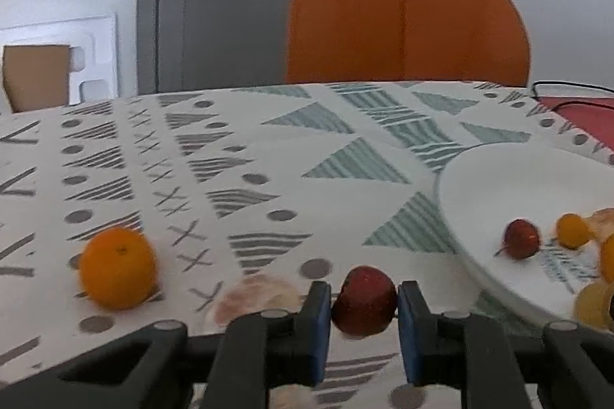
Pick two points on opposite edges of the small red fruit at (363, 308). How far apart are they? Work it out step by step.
Physical span ≈ 2.1 cm
Endpoints: (351, 335), (381, 271)
Span in the image = √((381 - 351)² + (335 - 271)²) = 71 px
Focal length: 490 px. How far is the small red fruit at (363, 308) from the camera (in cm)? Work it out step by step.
Depth = focal length × physical span / span in the image = 490 × 2.1 / 71 = 14.5 cm
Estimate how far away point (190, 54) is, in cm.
155.9
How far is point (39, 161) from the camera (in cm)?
31.2
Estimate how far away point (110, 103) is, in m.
0.410
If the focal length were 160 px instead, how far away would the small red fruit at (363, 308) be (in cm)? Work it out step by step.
Depth = focal length × physical span / span in the image = 160 × 2.1 / 71 = 4.7 cm
